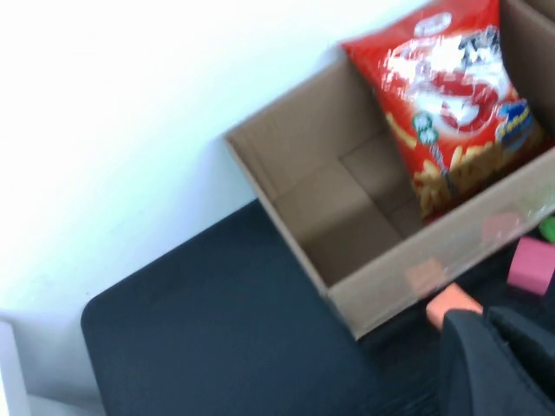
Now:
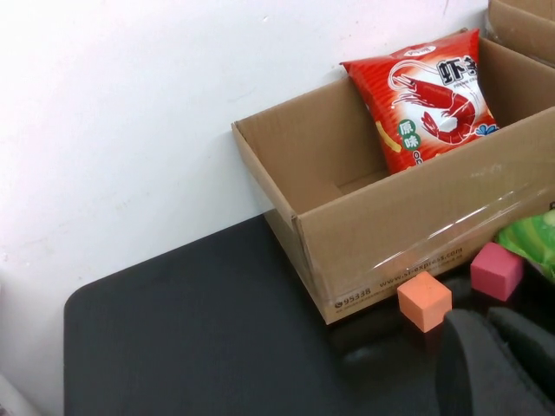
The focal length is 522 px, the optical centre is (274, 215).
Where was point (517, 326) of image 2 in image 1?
on the gripper
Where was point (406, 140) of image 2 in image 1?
[422, 134]
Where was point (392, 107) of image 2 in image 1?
[405, 98]
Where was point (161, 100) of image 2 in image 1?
[141, 126]
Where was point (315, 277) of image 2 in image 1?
[344, 324]
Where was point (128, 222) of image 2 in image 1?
[127, 238]
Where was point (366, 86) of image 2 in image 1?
[373, 74]
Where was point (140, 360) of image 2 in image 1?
[174, 389]
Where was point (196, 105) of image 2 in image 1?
[181, 120]
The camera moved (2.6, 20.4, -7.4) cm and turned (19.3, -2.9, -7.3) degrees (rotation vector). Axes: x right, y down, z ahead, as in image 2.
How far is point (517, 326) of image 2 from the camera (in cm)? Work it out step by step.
Match in image 1: it moves with the camera, so can't triangulate
Estimated depth ≈ 10.1 cm
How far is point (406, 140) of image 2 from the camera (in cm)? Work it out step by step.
Match in image 1: (422, 134)
Lens distortion: small
Without the rotation = (422, 134) rotated by (-19.3, 2.9, 7.3) degrees = (451, 333)
Disparity in y = 333 - 140 = 193 px
Pixels from centre = 333 - 215 = 118 px
Depth = (focal length * move down - pixels from centre * move ahead) / disparity = (522 * 20.4 - 118 * (-7.4)) / 193 = (10648.8 - (-873.2)) / 193 = 11522 / 193 = 59.7 cm
